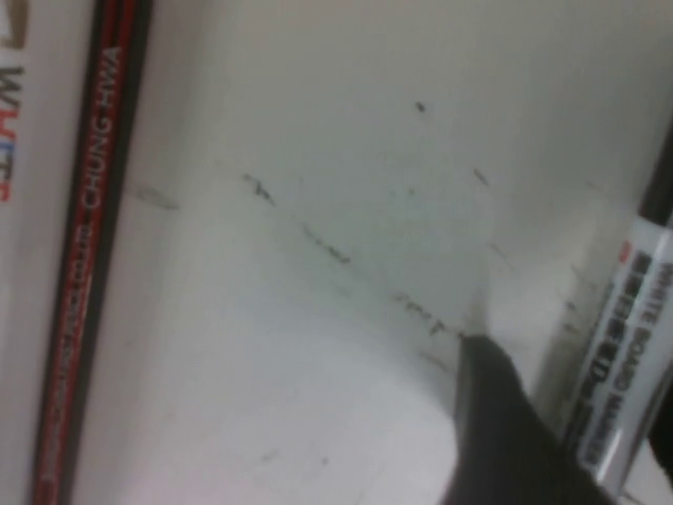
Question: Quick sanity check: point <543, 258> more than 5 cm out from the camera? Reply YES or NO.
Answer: YES

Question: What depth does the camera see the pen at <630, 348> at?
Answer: ~10.8 cm

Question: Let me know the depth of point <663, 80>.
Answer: ~9.9 cm

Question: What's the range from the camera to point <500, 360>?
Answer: ~10.0 cm

